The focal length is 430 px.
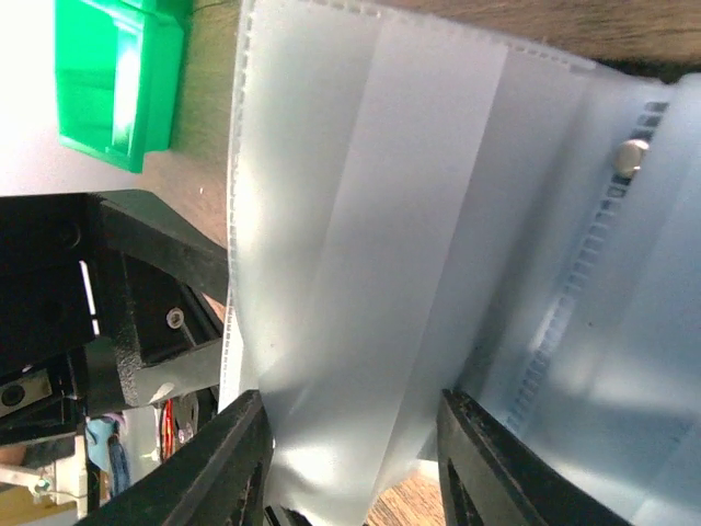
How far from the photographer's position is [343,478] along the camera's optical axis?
9.3cm

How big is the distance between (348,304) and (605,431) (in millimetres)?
49

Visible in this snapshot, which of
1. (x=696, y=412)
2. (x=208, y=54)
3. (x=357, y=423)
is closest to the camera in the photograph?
(x=696, y=412)

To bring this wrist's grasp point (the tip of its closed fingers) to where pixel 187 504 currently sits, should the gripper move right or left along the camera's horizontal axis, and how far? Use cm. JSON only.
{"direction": "left", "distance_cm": 2.2}

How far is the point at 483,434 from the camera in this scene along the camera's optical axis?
0.071 m

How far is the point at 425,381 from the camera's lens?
0.084m

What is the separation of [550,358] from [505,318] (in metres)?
0.011

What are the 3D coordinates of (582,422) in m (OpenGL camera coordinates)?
(0.042, -0.028, -0.075)

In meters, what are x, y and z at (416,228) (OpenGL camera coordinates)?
(0.011, 0.006, -0.069)

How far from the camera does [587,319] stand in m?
0.075

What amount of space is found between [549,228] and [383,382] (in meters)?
0.042

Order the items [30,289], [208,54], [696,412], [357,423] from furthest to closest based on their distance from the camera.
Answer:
[208,54] > [30,289] > [357,423] > [696,412]

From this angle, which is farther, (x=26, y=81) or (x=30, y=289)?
(x=26, y=81)

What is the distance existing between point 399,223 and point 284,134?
2.3 cm

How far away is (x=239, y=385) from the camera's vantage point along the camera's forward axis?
0.306 feet

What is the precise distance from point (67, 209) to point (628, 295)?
13.9 cm

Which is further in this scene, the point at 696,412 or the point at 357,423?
the point at 357,423

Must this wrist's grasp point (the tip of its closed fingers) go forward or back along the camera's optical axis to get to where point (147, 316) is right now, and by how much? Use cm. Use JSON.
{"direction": "forward", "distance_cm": 3.2}

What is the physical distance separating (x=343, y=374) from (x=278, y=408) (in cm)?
1.7

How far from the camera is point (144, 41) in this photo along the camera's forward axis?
287mm

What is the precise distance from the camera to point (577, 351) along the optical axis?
7.6cm

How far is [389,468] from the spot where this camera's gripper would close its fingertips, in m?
0.013

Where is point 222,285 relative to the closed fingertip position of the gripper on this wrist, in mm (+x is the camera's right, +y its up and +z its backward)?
(-31, 29, -5)

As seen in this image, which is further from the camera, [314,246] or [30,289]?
[30,289]

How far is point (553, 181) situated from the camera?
7.2cm

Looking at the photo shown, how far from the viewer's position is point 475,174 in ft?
0.216

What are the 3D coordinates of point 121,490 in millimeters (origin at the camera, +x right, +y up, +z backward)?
(-325, -325, -605)
